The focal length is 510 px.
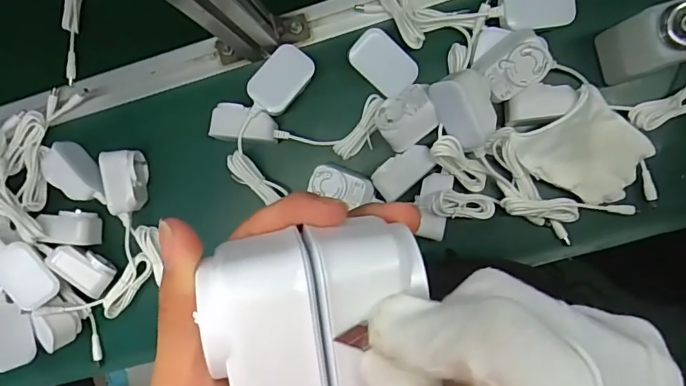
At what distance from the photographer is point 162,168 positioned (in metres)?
0.578

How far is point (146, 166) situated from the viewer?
0.573m

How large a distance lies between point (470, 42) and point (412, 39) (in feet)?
0.193

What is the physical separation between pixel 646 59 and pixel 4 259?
65.7 centimetres

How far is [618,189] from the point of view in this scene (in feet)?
1.696

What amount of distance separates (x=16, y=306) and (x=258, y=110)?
337 millimetres

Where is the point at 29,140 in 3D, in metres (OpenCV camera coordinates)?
(-0.358, -0.060, 0.576)

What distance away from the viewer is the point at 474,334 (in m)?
0.126

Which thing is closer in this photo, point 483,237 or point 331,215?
point 331,215

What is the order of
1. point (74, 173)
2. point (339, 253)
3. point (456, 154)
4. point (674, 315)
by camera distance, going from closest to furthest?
1. point (339, 253)
2. point (456, 154)
3. point (74, 173)
4. point (674, 315)

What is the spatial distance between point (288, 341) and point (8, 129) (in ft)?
1.837

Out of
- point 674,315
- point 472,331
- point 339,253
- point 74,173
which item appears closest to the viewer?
point 472,331

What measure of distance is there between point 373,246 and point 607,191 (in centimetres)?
44.1

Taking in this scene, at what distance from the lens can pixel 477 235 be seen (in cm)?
51.5

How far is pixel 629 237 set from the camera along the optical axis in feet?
1.698

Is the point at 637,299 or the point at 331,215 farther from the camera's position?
the point at 637,299

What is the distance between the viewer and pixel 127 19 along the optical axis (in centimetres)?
58.4

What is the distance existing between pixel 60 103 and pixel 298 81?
288 mm

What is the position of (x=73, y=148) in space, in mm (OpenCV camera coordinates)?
(-303, -50, 569)

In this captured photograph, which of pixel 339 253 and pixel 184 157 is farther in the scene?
pixel 184 157

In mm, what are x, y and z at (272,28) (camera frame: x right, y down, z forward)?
(-73, -171, 526)

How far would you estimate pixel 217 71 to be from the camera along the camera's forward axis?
566mm

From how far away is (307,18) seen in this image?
1.839 feet
